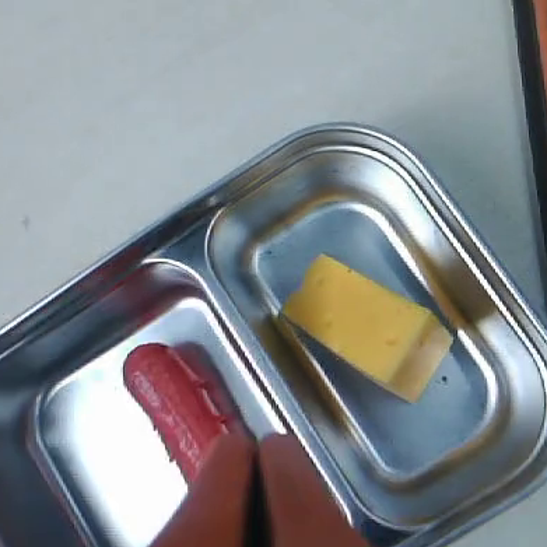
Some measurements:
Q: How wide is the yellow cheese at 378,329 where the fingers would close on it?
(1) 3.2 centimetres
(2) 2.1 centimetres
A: 1
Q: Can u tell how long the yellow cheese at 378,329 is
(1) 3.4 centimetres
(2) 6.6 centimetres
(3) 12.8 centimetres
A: 2
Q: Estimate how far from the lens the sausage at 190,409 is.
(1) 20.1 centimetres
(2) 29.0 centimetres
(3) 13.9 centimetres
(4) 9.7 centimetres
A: 2
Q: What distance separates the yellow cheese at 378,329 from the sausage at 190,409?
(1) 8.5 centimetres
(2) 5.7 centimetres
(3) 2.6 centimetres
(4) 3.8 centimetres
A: 1
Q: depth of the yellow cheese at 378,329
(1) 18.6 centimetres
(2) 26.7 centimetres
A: 2
